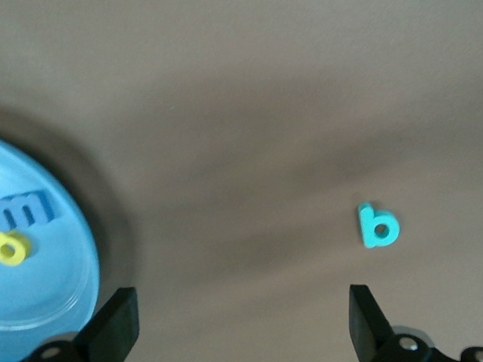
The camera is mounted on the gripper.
(1) Taking x to grow rightward, would the offset dx = x_object - x_centre for the yellow round-bowled letter at column 8, row 247 be positive or negative?
A: negative
B: positive
Solution: A
(2) From the camera's view, to which side is the gripper displaced from the teal round-bowled letter at column 378, row 227, left or right?
A: right
B: left
Solution: B
(3) Moving leftward in the image from the yellow round-bowled letter at column 8, row 247, is the gripper heading away from or toward the teal round-bowled letter at column 378, row 227?
A: toward
B: away from
Solution: B
